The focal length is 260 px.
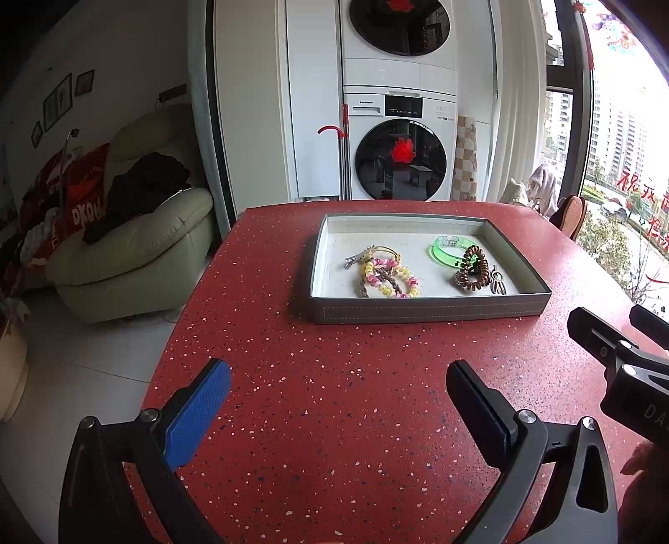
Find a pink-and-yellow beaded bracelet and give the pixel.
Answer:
(391, 278)

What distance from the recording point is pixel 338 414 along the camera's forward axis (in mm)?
190

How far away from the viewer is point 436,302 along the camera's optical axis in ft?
0.796

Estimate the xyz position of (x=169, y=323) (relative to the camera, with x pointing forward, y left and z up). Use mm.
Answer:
(1035, 802, -176)

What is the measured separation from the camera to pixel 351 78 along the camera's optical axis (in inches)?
36.70

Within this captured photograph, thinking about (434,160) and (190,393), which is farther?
(434,160)

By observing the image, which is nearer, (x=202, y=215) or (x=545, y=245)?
(x=545, y=245)

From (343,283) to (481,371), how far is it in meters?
0.190

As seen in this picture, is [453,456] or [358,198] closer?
[453,456]

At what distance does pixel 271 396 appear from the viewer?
20.4 centimetres

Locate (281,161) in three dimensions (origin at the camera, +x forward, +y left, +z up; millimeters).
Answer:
(945, 226, 507)

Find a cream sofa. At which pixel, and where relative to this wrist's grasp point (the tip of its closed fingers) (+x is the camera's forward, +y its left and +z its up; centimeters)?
[138,251], offset (61.5, 73.9, 16.3)

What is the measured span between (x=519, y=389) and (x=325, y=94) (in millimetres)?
1344

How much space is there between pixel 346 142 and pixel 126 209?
102.7cm

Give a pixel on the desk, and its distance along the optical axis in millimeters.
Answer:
(335, 419), 186 millimeters

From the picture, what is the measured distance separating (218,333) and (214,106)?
100.5 centimetres

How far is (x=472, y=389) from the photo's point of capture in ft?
0.273

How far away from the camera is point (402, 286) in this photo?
30.7 centimetres

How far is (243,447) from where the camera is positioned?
16.6cm

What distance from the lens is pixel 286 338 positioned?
257 millimetres
